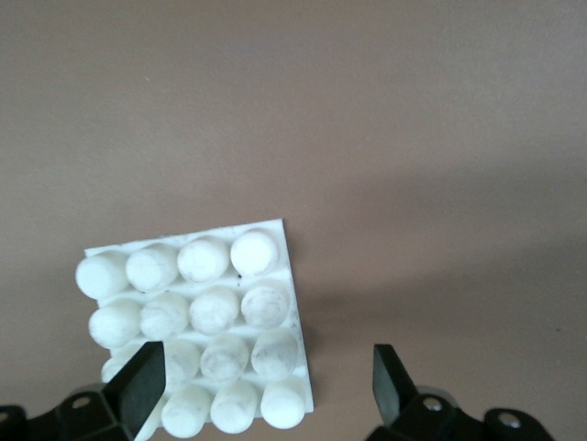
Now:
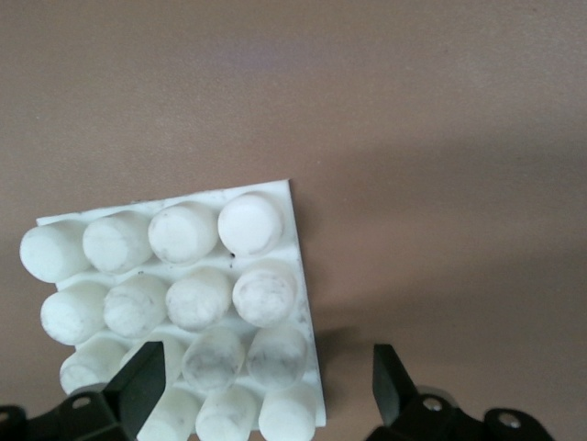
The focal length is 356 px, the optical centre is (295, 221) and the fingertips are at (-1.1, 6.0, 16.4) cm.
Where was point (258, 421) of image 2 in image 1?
[260, 406]
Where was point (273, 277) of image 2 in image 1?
[272, 292]
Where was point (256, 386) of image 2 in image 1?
[258, 377]
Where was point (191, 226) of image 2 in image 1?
[211, 254]
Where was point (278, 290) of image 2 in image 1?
[275, 302]
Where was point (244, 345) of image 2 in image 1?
[248, 346]
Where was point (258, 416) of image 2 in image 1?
[260, 402]
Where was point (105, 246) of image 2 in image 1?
[144, 271]
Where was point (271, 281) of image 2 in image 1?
[271, 295]
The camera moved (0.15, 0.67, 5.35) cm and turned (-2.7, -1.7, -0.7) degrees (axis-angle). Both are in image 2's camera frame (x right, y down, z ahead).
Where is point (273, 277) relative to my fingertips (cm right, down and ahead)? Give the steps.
In image 1: (272, 292)
Lens distortion: small
Corrected for the turn = (272, 292) rotated by (2.7, 1.7, 0.7) degrees = (282, 274)
Disparity in x = 282 − 273 = 9 px, too small to triangulate
Estimated depth ≈ 15.4 cm
Right of the camera = (x − centre x) × depth ÷ focal length = (273 − 295) × 15.4 ÷ 356 = -1.0 cm
Down from the camera = (y − centre y) × depth ÷ focal length = (277 − 221) × 15.4 ÷ 356 = 2.4 cm
Offset = (right, down, depth) − fingertips = (-1.0, 2.4, 15.4) − (-1.1, 6.0, 16.4) = (0.1, -3.6, -1.0) cm
Between the fingers? no
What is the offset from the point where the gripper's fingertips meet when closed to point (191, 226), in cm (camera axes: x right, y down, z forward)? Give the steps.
In image 1: (211, 254)
Lens distortion: small
Corrected for the turn = (211, 254) rotated by (2.7, 1.7, 0.7) degrees = (222, 236)
Disparity in x = 222 − 191 = 31 px
Pixels from centre = 222 − 295 = -73 px
Depth = (focal length × move right − pixels from centre × move ahead) ÷ disparity = (356 × 0.15 − (-73) × 5.35) ÷ 31 = (53.4 − (-390.55)) ÷ 31 = 443.95 ÷ 31 = 14.3 cm
Right of the camera = (x − centre x) × depth ÷ focal length = (191 − 295) × 14.3 ÷ 356 = -4.2 cm
Down from the camera = (y − centre y) × depth ÷ focal length = (226 − 221) × 14.3 ÷ 356 = 0.2 cm
Offset = (right, down, depth) − fingertips = (-4.2, 0.2, 14.3) − (-1.1, 6.0, 16.4) = (-3.1, -5.8, -2.1) cm
Between the fingers? no
